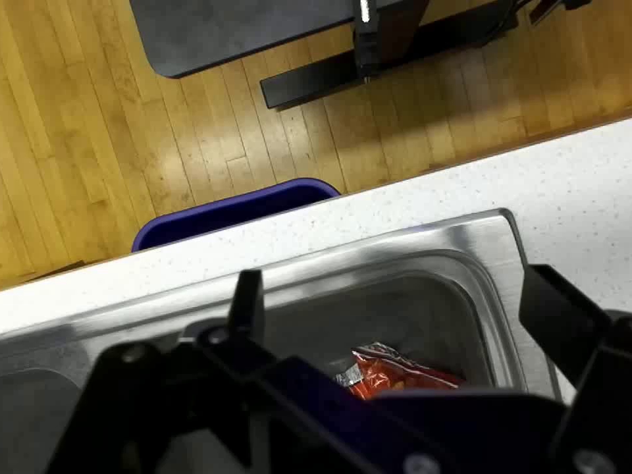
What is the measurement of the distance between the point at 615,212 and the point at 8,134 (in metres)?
1.480

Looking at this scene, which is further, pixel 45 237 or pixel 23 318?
pixel 45 237

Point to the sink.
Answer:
(495, 263)

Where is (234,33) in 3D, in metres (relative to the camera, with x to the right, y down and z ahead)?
(-0.106, -0.266, 0.620)

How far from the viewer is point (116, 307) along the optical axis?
0.449 meters

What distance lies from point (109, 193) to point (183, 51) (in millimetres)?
828

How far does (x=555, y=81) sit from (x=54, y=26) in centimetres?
131.5

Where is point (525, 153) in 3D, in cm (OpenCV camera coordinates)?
(17.0, -6.8, 39.6)

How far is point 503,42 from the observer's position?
1200 millimetres

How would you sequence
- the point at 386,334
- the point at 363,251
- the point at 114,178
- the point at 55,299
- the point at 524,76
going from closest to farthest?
the point at 363,251 < the point at 55,299 < the point at 386,334 < the point at 524,76 < the point at 114,178

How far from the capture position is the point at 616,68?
119.3cm

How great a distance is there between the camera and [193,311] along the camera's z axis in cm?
44.3

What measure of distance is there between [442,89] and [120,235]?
96.2cm

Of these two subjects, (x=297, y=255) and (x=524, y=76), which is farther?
(x=524, y=76)

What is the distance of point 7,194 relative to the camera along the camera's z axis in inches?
53.59

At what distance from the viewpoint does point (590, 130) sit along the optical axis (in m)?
0.389

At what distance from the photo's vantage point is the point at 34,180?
4.426ft

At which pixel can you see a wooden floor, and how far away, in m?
(41, 131), 1.324 m

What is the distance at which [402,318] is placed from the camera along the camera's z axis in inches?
21.90
